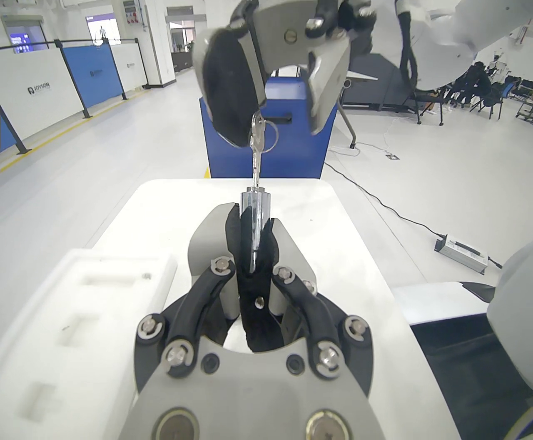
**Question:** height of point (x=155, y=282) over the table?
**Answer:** About 34 mm.

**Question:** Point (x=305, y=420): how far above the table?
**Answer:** About 252 mm.

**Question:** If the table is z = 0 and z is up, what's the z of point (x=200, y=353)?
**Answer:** About 249 mm.

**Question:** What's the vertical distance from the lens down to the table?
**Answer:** About 319 mm.

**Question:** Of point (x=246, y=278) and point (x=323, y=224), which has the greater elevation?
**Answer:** Point (x=246, y=278).

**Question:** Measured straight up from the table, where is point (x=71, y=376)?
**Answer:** About 31 mm.

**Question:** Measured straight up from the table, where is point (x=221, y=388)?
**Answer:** About 251 mm.

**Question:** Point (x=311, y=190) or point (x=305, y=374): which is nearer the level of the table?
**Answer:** Point (x=311, y=190).

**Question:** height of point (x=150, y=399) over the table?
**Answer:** About 252 mm.

